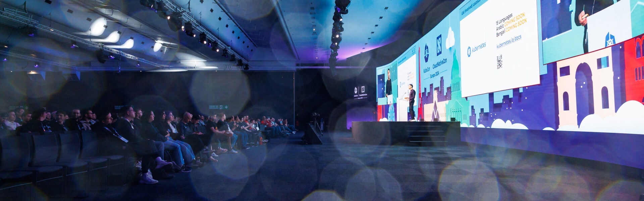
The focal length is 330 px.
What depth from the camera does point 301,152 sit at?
23.2ft

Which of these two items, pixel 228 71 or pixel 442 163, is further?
pixel 228 71

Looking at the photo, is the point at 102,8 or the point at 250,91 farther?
the point at 250,91

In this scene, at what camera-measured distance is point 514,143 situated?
6285 millimetres

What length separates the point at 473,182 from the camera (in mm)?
3602

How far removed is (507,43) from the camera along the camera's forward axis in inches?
241

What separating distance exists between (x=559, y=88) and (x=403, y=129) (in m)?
4.15

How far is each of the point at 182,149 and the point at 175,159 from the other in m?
0.27

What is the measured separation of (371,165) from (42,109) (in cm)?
523

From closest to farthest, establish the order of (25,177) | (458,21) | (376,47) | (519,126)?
(25,177) → (519,126) → (458,21) → (376,47)

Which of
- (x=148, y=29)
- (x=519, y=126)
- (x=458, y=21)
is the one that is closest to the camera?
(x=519, y=126)

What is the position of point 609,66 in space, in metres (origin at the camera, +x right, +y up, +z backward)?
(3.67, 0.44, -4.20)

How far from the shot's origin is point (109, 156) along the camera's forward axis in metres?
3.68

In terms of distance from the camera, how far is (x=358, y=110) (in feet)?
62.0

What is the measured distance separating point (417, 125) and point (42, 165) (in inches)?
304

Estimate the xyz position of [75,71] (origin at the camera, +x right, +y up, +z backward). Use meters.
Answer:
(-13.05, 1.54, -17.44)

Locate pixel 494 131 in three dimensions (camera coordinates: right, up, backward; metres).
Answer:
(3.67, -0.65, -6.98)

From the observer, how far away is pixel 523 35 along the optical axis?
576cm

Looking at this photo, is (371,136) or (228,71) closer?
(371,136)

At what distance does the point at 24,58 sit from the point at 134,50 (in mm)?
4250

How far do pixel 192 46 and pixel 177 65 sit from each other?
4.70 meters

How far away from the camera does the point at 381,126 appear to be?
30.1 ft

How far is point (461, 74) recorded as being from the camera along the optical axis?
8102 mm
